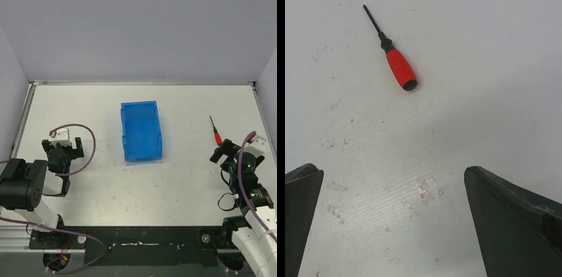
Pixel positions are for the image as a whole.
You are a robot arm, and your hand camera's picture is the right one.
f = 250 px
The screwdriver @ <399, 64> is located 188 mm from the end effector's fingertips.
